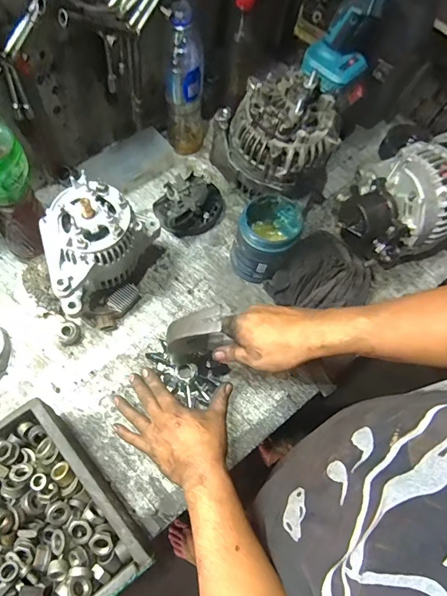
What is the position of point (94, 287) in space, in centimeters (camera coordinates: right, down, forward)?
(-19.3, -0.6, 56.2)

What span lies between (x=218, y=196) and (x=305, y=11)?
1424 mm

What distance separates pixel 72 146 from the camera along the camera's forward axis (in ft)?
2.334

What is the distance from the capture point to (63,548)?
1.205ft

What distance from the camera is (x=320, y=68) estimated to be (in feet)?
2.499

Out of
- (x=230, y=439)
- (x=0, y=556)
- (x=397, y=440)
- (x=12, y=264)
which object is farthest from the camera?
(x=12, y=264)

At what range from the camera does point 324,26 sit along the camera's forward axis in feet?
5.755

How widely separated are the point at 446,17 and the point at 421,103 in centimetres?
24.5

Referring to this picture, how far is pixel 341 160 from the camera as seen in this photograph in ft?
2.809

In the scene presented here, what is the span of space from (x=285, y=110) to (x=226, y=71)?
0.757 ft

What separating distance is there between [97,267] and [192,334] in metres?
0.179

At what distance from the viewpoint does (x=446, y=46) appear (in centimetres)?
155.2

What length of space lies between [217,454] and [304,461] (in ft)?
0.409

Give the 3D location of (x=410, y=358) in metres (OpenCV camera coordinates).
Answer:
(0.189, 0.072, 0.432)

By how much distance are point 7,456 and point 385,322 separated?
1.474ft

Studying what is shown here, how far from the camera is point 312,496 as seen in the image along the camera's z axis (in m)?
0.332

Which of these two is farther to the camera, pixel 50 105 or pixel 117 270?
pixel 50 105

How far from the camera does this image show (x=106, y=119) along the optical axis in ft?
2.437

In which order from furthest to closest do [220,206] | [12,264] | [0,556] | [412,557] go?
[220,206]
[12,264]
[0,556]
[412,557]

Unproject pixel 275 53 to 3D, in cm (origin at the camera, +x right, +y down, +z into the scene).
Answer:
(8.8, -46.9, 95.8)

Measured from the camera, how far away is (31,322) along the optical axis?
58.8 cm

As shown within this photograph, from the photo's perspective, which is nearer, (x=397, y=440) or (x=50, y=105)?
(x=397, y=440)
